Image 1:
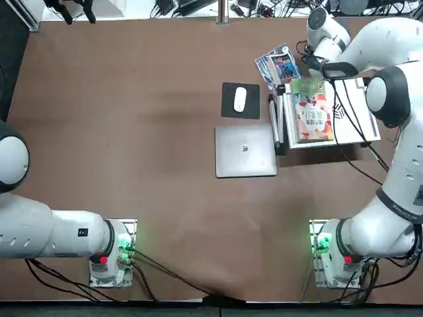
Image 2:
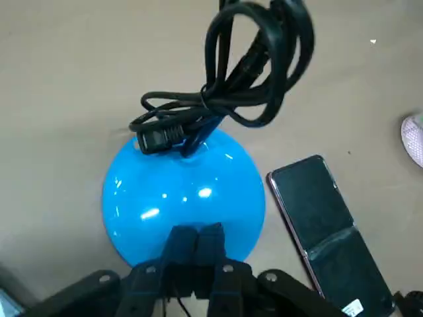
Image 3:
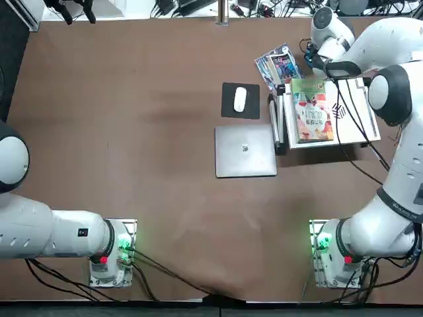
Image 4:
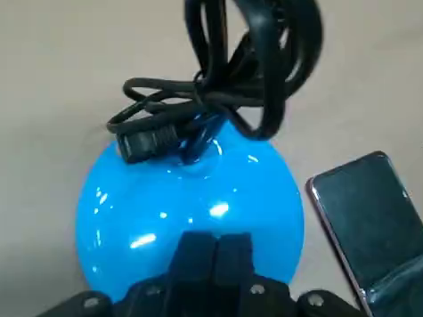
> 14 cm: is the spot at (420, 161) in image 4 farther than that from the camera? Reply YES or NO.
YES
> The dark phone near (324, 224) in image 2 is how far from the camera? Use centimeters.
25.1 cm
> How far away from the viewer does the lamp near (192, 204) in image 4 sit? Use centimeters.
20.9 cm
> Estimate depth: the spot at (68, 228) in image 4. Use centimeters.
20.2 cm
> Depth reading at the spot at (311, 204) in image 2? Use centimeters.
25.4 cm
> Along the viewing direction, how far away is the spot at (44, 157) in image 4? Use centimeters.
21.1 cm
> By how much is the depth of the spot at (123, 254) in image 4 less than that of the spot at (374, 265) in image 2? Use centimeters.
6.0 cm
